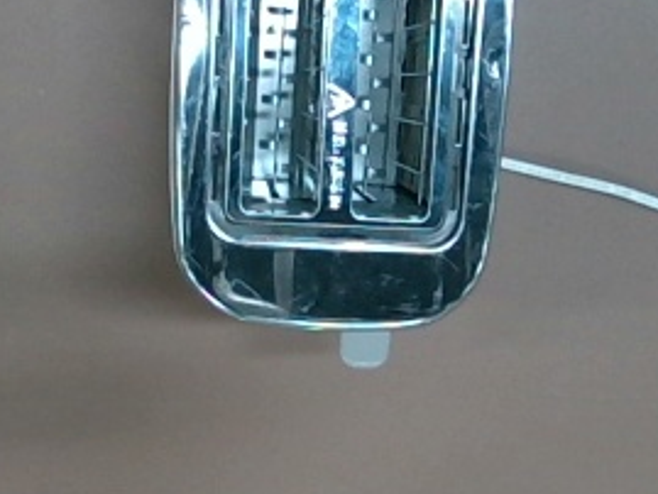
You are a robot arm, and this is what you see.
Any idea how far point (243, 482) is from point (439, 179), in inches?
~11.8 in
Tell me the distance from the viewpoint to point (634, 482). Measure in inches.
~26.6 in
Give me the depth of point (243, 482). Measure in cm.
~65.0 cm
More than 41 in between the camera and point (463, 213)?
no
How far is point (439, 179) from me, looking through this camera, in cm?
~44.6 cm
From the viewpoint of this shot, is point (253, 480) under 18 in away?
no
